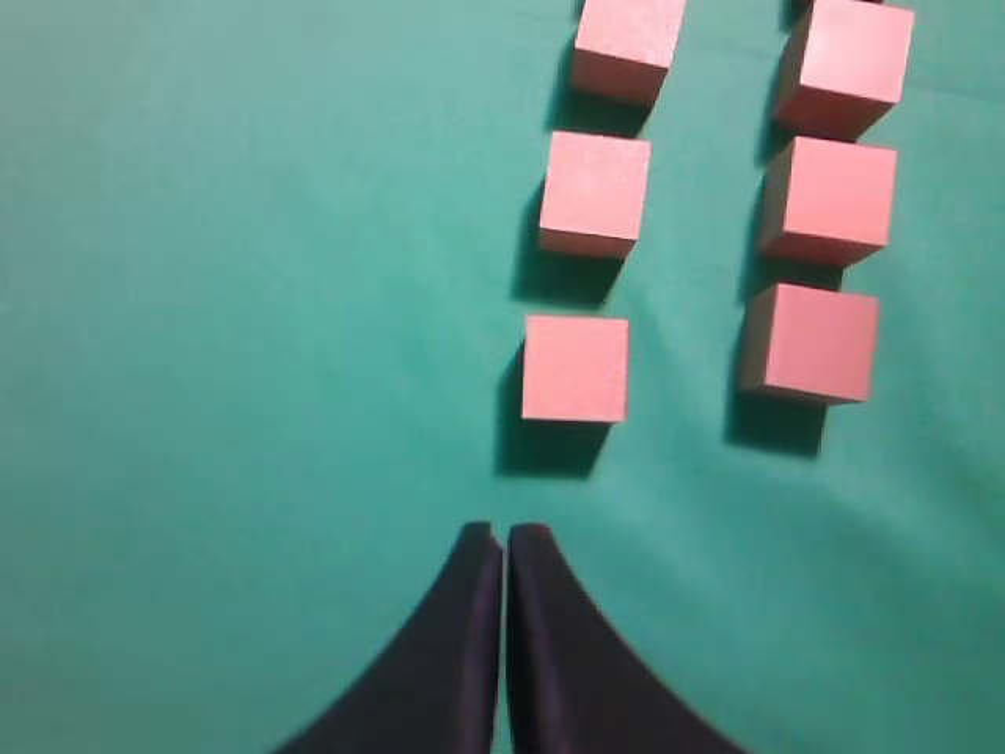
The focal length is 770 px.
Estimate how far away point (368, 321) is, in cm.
25.9
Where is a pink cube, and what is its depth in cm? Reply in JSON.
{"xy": [573, 354], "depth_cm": 23.1}
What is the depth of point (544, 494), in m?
0.25
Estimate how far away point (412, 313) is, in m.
0.26
